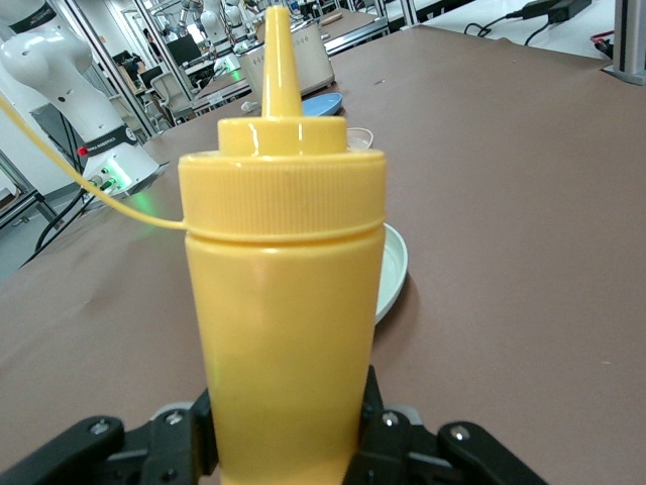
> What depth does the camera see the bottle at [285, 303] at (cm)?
8.7 cm.
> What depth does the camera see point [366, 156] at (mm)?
87 mm.
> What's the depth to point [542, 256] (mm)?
327 mm.
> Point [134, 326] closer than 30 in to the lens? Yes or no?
Yes.
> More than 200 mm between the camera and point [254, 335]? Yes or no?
No.
